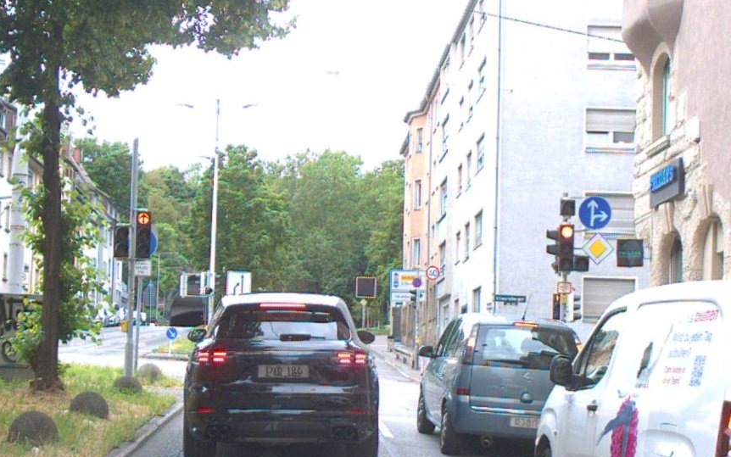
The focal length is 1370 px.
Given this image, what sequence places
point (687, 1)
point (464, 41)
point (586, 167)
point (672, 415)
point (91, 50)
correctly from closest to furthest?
point (672, 415) < point (91, 50) < point (687, 1) < point (586, 167) < point (464, 41)

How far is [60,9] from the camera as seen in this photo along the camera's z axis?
17292mm

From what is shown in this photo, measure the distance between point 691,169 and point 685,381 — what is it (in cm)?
1707

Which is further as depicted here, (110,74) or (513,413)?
(110,74)

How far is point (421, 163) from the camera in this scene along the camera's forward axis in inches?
2925

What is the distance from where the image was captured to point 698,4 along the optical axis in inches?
940

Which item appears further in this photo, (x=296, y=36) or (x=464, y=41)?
(x=464, y=41)

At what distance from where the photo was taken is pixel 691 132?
23834 millimetres

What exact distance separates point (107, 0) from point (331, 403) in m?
4.29

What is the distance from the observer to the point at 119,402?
1902 centimetres

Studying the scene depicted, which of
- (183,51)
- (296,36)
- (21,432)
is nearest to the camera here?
(21,432)

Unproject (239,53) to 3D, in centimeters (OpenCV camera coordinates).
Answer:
(-167, -220, 1821)

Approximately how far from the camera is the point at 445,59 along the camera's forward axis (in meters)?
63.0

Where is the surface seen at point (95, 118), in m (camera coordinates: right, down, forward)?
(-3.74, -1.45, 18.91)

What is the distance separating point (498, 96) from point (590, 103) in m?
3.09

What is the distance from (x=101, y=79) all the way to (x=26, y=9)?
3.92 ft

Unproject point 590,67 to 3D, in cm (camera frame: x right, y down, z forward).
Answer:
(755, -514, 4653)

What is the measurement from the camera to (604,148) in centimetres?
4618

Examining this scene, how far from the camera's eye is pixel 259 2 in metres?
18.4

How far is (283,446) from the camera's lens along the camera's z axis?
13657 millimetres

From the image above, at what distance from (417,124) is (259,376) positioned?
62.8 meters

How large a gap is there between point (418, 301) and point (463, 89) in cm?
1411

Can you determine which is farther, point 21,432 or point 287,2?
point 287,2
